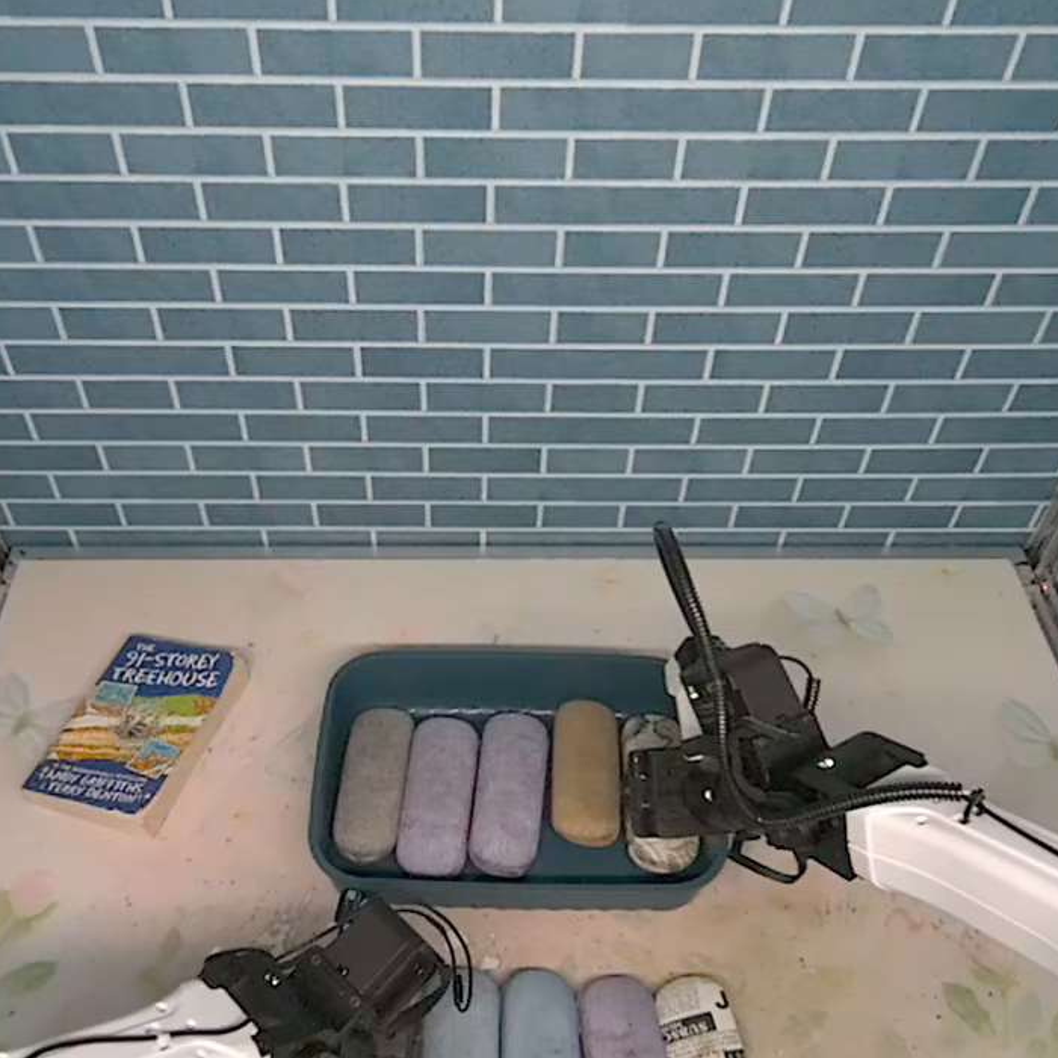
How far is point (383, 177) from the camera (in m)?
0.934
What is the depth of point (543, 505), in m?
1.231
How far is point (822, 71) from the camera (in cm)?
87.1
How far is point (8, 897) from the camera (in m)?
0.971
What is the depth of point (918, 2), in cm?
83.5
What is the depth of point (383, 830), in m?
0.976
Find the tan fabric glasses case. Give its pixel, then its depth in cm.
(585, 732), 105.3 cm
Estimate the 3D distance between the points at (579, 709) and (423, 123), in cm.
53.5
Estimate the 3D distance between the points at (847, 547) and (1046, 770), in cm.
33.5
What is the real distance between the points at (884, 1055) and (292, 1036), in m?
0.523
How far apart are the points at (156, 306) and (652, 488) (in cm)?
53.9
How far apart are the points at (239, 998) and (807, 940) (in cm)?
53.7
